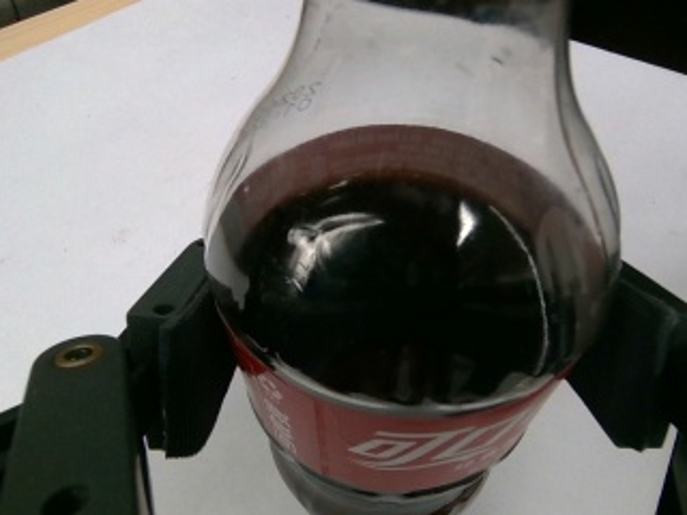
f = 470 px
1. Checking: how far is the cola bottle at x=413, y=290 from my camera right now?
6.5cm
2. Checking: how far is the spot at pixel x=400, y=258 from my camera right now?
6.5cm
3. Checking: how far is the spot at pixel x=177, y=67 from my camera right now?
36.7cm
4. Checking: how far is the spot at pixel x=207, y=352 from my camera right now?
8.5cm
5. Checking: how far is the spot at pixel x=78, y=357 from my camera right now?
7.4cm
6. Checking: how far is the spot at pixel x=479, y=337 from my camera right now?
6.6cm
